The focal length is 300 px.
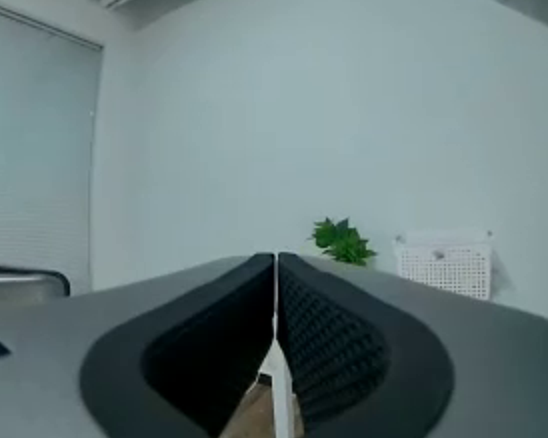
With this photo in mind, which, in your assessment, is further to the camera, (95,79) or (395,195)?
(95,79)

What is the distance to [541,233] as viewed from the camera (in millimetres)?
1093

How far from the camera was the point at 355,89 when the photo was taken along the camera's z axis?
1.38 meters

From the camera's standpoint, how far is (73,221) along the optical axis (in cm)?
207.5

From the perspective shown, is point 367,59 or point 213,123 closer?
point 367,59

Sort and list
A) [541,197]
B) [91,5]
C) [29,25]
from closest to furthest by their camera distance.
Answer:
[541,197] < [29,25] < [91,5]

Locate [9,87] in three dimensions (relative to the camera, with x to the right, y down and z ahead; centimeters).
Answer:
(-178.6, -71.1, 150.5)

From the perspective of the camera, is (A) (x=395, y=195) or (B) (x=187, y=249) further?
(B) (x=187, y=249)

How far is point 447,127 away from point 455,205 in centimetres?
34.9

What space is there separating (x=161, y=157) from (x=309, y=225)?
1.22 metres

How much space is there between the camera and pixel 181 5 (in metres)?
1.93

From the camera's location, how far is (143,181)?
7.383 ft

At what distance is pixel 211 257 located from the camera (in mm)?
1970

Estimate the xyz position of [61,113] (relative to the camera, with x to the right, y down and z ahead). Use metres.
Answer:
(-1.575, -0.658, 1.862)

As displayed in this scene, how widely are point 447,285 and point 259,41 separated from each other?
5.268 ft

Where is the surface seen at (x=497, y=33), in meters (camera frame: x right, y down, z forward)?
(1.045, -0.756, 1.006)

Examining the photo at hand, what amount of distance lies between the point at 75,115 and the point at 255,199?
153.1cm

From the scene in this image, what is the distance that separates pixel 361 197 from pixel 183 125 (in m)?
1.30

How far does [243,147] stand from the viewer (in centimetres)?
175.8

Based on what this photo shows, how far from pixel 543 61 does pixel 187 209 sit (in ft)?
7.07

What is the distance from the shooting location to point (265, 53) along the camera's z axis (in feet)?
5.27

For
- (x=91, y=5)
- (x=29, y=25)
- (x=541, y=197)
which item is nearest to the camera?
(x=541, y=197)

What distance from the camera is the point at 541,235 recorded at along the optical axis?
1094 millimetres
